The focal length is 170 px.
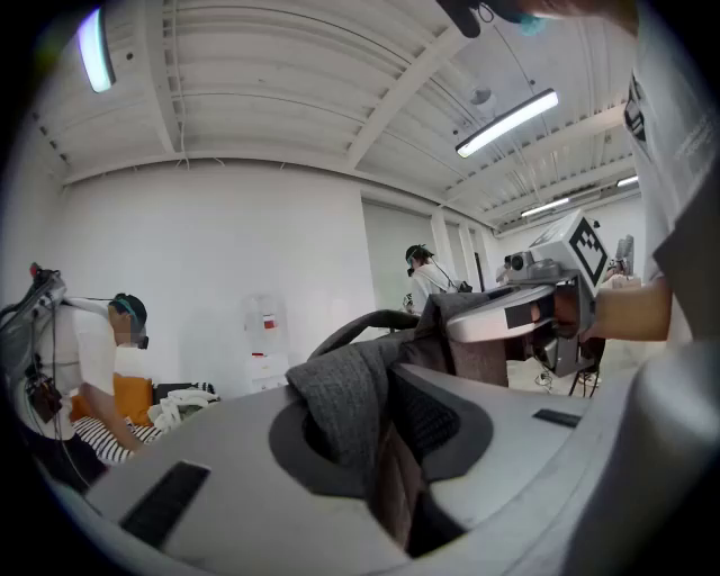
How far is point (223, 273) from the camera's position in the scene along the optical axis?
1.142 metres

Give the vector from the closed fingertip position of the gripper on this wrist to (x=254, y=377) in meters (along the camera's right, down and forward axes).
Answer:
(-0.748, 0.561, 0.801)

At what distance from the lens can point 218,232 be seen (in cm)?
115.0

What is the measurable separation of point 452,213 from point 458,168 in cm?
117.9

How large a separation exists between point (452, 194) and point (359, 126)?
194.0 cm

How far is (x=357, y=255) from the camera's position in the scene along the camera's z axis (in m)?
1.820

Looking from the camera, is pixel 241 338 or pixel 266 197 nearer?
pixel 241 338

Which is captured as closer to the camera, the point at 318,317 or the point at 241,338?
the point at 241,338

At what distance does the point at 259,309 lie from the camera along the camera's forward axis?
1.039 metres

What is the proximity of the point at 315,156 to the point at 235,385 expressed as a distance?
2304 millimetres

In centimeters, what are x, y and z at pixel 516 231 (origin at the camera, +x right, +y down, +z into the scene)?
(401.6, -142.7, 358.4)

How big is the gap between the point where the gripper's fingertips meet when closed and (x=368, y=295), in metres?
1.705

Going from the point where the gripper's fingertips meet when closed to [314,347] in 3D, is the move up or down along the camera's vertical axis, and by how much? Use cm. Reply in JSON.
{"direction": "down", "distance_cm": 51.3}

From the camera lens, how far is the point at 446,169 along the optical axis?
6.734ft

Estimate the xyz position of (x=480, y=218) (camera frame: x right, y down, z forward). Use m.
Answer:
(2.693, -1.556, 3.456)

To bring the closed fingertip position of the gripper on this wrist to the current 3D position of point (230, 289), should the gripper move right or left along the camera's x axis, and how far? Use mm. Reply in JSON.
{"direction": "left", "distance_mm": 1122}

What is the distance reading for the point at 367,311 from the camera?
1772mm

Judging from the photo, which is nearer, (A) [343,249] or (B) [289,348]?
(B) [289,348]

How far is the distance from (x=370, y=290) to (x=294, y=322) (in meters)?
0.849

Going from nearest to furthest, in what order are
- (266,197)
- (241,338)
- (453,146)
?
(241,338)
(266,197)
(453,146)

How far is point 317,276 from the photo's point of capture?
156.1 centimetres

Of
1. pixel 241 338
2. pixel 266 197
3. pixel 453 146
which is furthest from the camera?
pixel 453 146

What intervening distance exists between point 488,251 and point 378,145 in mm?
3649

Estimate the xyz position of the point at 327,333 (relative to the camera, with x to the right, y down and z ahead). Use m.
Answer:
(-0.368, 0.461, 1.519)

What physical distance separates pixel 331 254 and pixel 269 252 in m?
0.586

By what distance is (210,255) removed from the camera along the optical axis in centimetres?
110.1

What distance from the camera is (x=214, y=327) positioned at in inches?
41.17
